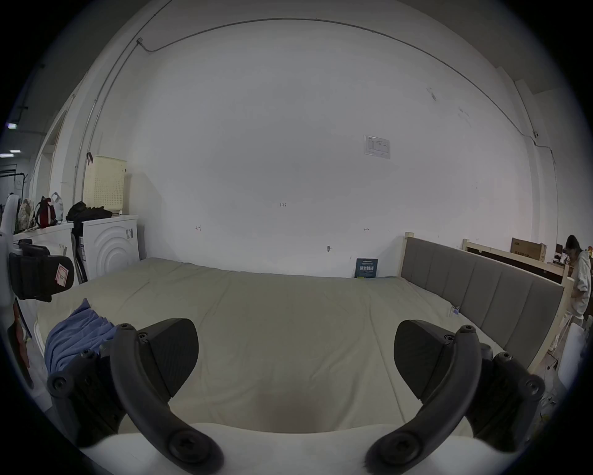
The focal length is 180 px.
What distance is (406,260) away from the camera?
1.09 metres

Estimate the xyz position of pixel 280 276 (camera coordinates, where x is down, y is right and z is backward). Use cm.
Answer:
(24.6, -10.4, -108.5)

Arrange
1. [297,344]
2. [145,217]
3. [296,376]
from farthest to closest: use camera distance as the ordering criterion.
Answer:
[145,217]
[297,344]
[296,376]

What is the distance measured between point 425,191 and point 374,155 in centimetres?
53.9

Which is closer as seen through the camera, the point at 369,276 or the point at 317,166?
the point at 317,166

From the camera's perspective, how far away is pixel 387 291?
2.965 ft

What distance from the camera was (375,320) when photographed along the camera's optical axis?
2.030ft

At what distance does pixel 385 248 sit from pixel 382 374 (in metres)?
1.02

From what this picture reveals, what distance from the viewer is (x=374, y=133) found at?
1.11m

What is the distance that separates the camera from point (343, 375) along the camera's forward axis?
367mm

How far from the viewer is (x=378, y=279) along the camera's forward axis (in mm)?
1104

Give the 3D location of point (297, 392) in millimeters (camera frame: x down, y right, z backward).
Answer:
(372, 2, -315)

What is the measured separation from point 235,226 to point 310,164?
0.68 metres

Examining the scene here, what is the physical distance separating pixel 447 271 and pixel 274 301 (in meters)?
0.90

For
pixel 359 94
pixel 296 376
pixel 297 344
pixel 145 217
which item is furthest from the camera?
pixel 145 217

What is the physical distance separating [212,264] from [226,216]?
14.97 inches

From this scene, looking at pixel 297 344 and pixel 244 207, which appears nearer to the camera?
pixel 297 344

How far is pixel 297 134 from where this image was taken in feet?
3.65

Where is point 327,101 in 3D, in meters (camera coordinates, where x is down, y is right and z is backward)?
(-1.043, 0.236, -1.071)

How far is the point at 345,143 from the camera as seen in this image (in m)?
1.12

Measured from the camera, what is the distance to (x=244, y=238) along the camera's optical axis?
1.21m

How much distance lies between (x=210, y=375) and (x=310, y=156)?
4.157ft
